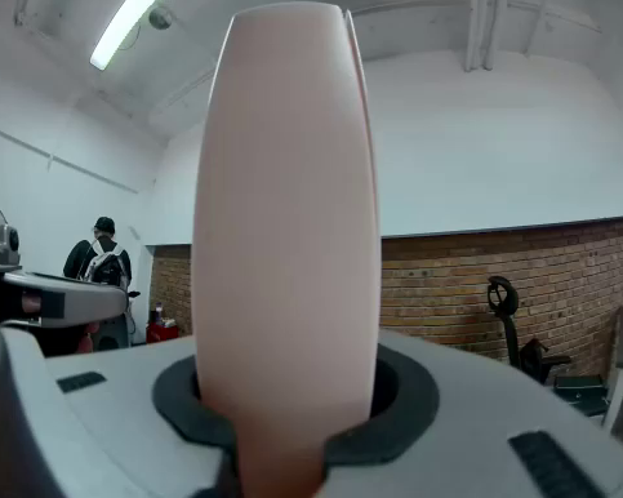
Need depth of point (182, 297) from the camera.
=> It's roughly 178.9 centimeters from the lens.
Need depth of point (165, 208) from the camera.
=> It's roughly 194.4 centimeters from the lens.
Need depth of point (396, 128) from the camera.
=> It's roughly 113.6 centimeters from the lens.
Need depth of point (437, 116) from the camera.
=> It's roughly 103.8 centimeters from the lens.
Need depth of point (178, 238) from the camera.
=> It's roughly 175.7 centimeters from the lens.
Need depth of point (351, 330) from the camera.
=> It's roughly 5.8 centimeters from the lens.
